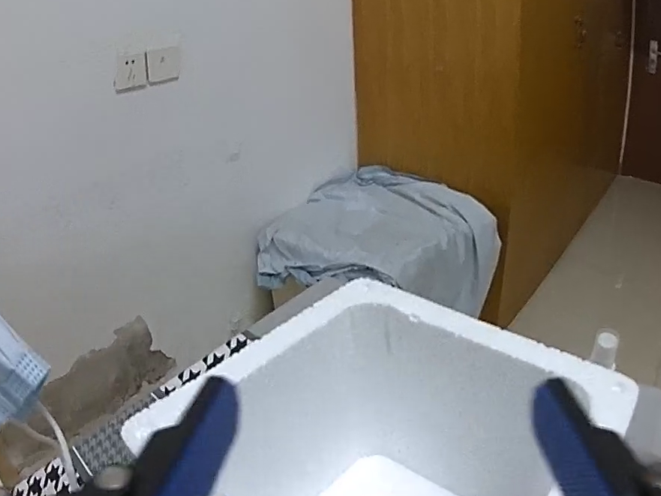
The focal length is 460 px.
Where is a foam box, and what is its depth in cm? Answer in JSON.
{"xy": [385, 407], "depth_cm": 29.8}
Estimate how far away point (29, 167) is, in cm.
74.7
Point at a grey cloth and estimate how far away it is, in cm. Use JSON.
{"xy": [419, 235], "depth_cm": 122.9}
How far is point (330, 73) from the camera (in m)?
1.40
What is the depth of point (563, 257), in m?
2.20
